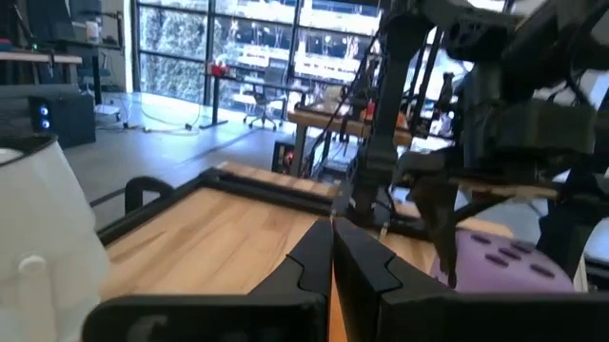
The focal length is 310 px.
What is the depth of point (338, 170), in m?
2.78
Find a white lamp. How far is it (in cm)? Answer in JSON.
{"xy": [53, 257], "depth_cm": 27.1}
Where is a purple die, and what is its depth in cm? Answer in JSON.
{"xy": [501, 265], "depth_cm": 23.1}
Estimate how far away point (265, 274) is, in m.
0.46
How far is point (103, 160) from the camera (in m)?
2.88
